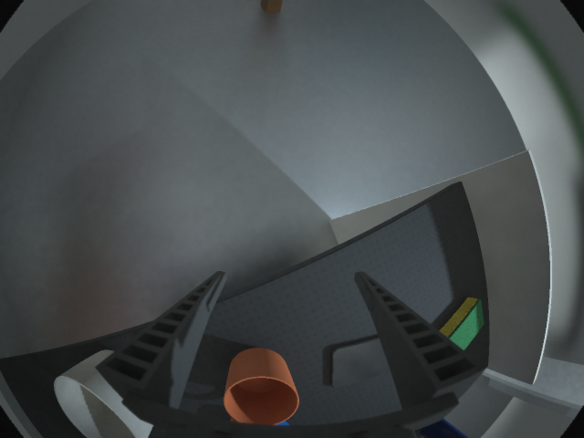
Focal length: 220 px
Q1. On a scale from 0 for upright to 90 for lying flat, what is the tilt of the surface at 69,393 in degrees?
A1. 1 deg

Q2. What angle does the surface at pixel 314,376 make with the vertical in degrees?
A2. 90 deg

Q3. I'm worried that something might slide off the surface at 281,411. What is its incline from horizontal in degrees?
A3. 90 deg

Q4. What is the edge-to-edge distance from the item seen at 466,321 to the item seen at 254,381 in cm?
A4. 25.6 cm

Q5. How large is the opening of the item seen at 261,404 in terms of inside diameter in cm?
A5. 7.3 cm

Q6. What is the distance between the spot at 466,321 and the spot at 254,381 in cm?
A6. 35.1 cm

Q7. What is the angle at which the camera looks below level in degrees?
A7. 78 deg

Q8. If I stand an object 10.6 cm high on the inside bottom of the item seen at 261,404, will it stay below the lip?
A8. No

